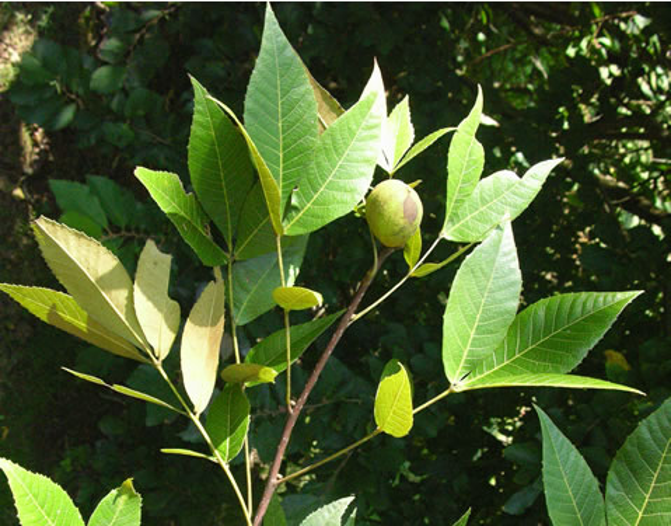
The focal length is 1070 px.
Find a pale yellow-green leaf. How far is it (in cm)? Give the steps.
Location: (262, 173)
Edge pixels: (213, 97), (283, 230)
Span in the image = sqrt((283 - 213)**2 + (230 - 97)**2) = 150 px
Real span ~ 7.8 cm
Distance = focal length * real span / span in the image = 1070 * 7.8 / 150 = 55.6 cm
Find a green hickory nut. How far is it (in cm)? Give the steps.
Location: (394, 212)
Edge pixels: (391, 180), (395, 247)
Span in the image = sqrt((395 - 391)**2 + (247 - 180)**2) = 67 px
Real span ~ 3.7 cm
Distance = focal length * real span / span in the image = 1070 * 3.7 / 67 = 59.1 cm
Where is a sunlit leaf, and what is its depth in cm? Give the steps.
Location: (542, 382)
Edge pixels: (455, 386), (642, 393)
Span in the image = sqrt((642 - 455)**2 + (393 - 386)**2) = 187 px
Real span ~ 9.8 cm
Distance = focal length * real span / span in the image = 1070 * 9.8 / 187 = 56.1 cm
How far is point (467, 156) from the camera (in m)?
0.627
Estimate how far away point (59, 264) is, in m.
0.556
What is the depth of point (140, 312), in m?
0.575
